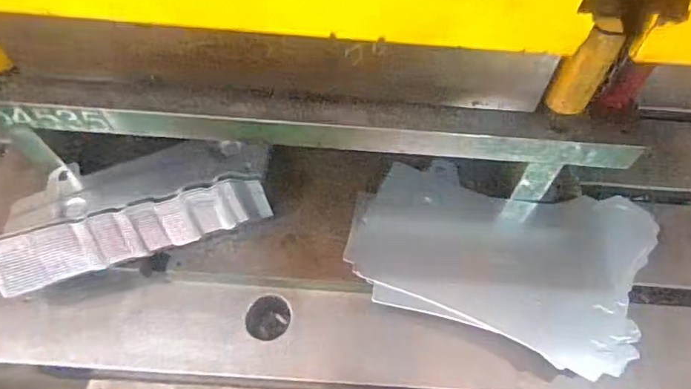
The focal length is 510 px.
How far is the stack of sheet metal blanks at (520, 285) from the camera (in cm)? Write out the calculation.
Opposite edges: (348, 237), (629, 293)
True size ≈ 33.3 cm
Size in the image = sqrt((629 - 348)^2 + (293 - 237)^2) = 287 px
Depth = focal length * true size / size in the image = 510 * 33.3 / 287 = 59.2 cm
